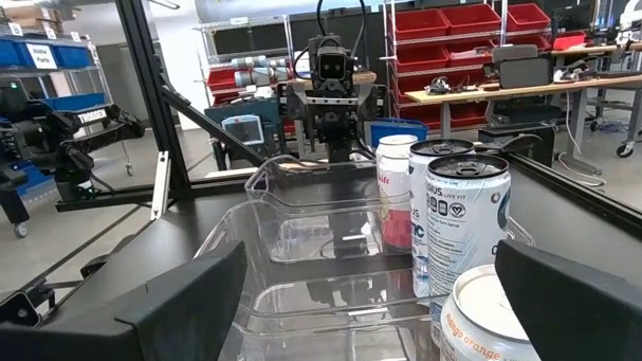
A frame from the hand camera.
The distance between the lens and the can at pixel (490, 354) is 145 mm.
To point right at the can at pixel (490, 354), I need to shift 54 mm right and 60 mm down.
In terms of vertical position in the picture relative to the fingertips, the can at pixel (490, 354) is further down.
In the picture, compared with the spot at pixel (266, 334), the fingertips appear higher.
